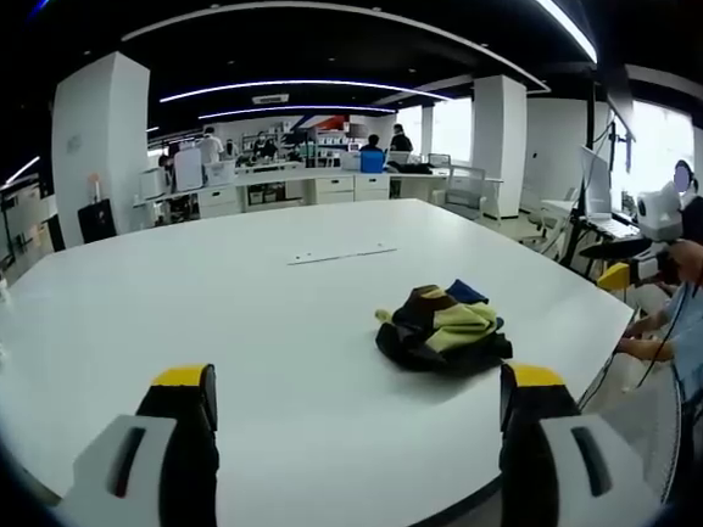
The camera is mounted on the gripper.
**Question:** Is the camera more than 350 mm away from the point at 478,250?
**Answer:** yes

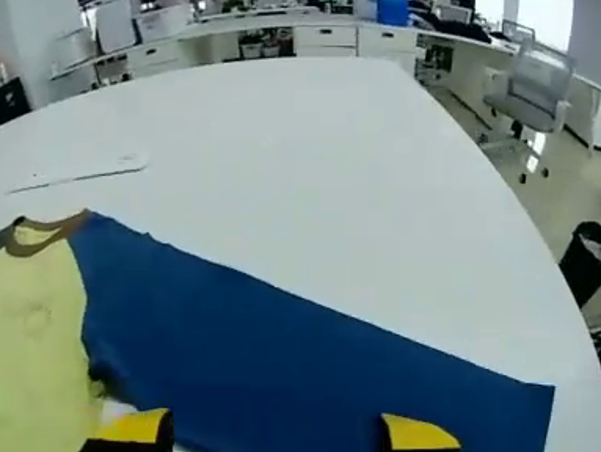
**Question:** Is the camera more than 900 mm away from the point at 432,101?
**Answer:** no

